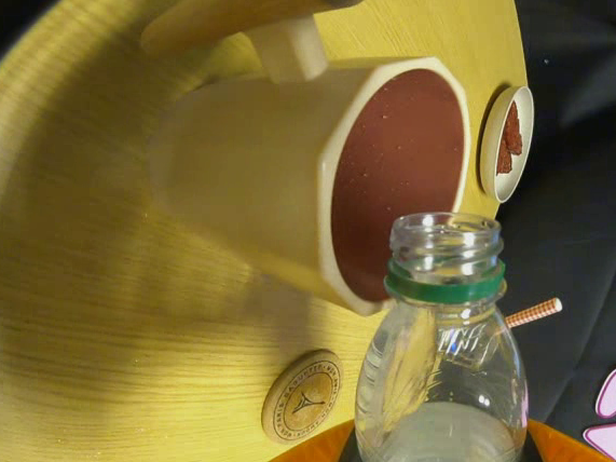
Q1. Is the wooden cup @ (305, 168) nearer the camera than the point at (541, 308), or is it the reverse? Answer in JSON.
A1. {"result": "wooden cup @ (305, 168)"}

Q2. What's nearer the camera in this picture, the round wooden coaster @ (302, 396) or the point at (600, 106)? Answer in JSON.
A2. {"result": "round wooden coaster @ (302, 396)"}

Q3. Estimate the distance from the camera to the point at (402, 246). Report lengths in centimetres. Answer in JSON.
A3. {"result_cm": 8.9}

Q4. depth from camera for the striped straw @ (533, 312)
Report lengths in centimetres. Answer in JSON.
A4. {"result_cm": 26.3}

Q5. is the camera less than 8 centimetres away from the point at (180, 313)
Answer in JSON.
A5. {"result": false}

